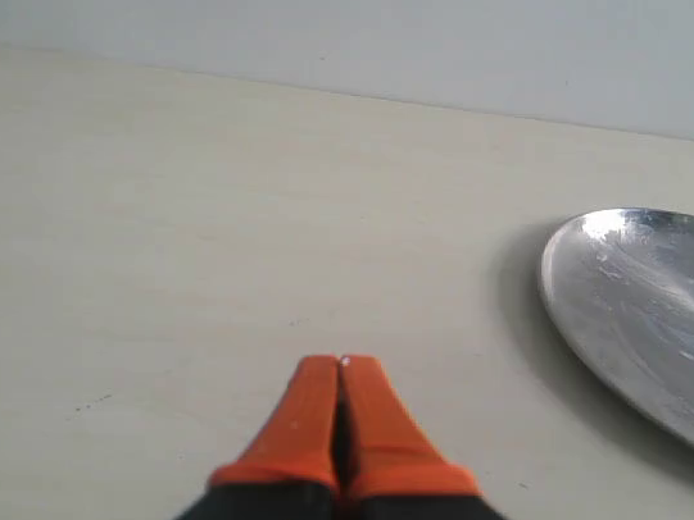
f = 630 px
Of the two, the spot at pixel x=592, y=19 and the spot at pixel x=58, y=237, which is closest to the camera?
The spot at pixel x=58, y=237 sits closer.
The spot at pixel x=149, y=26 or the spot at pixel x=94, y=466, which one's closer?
The spot at pixel x=94, y=466 is in front.
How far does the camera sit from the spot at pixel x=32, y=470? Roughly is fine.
About 28 centimeters from the camera.
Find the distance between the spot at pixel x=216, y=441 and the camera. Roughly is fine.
The camera is 30 centimeters from the spot at pixel x=216, y=441.
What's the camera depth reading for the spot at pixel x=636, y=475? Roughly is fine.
Estimated at 32 centimeters.
